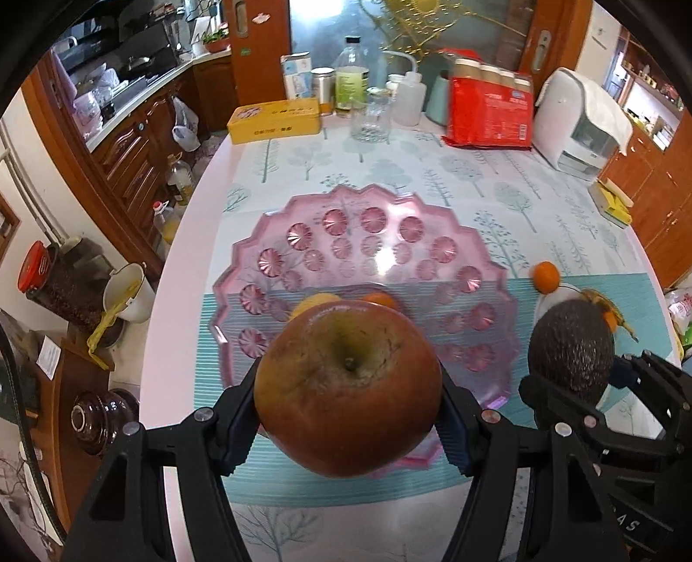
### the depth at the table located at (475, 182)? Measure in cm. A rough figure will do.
42

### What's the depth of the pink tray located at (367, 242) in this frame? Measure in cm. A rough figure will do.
30

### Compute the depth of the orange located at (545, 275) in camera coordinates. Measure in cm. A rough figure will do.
29

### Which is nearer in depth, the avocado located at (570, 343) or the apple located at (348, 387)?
apple

